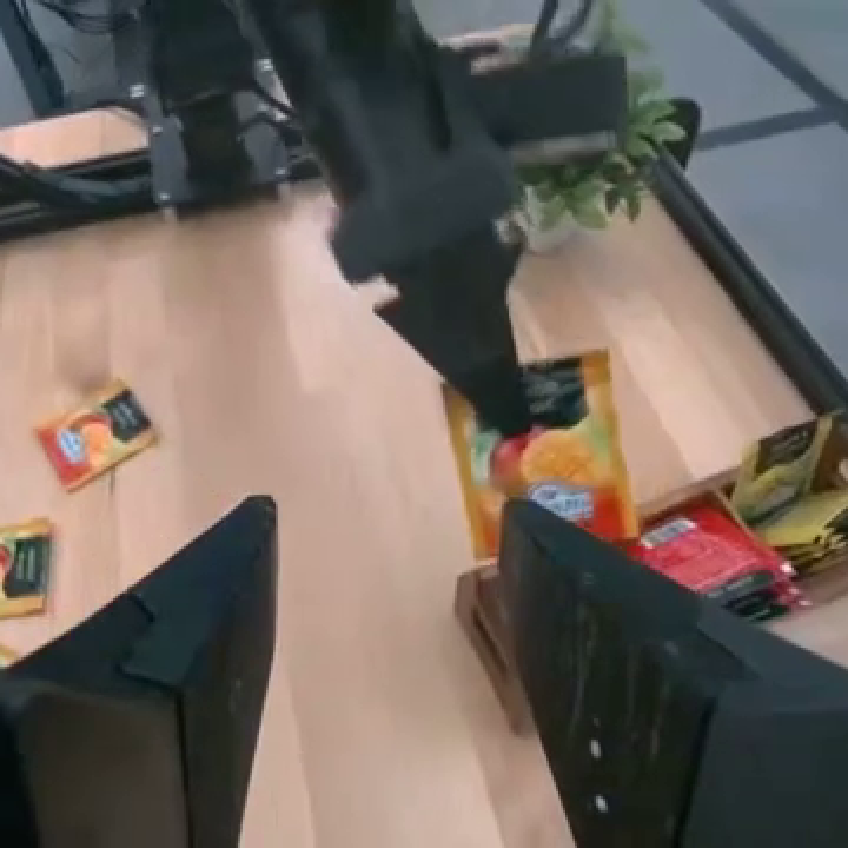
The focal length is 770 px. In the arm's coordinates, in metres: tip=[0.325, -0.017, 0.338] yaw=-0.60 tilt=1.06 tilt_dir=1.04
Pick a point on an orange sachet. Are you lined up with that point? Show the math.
Orange sachet: at (540, 462)
Where the gripper would land if lowered vertically: below the picture
Offset right in the picture: about 0.059 m
Offset up in the picture: about 0.128 m
Picture right, in the arm's axes = (cos(yaw), sin(yaw)) = (cos(-0.60), sin(-0.60)) = (0.825, -0.565)
Picture up, in the arm's axes = (-sin(yaw), cos(yaw)) = (0.565, 0.825)
Move = offset right * picture right + offset up * picture up = 0.059 * (0.825, -0.565) + 0.128 * (0.565, 0.825) = (0.121, 0.072) m
New position = tip + move = (0.325, -0.017) + (0.121, 0.072) = (0.446, 0.055) m
Length of the move = sqrt(0.121^2 + 0.072^2) = 0.141 m
Lined up (within 0.02 m)? 0.141 >= 0.02, so no
